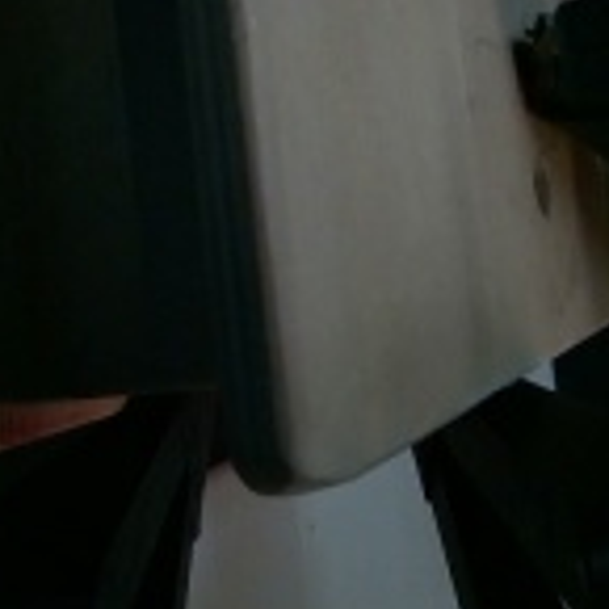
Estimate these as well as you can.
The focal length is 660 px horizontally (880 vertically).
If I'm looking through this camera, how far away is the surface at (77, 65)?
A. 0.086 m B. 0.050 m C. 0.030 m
A.
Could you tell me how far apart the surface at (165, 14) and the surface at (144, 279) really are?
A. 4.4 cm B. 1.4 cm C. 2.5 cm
C.
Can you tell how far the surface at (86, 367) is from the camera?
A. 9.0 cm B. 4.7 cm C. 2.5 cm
A.
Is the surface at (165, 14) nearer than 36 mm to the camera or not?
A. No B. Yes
A.
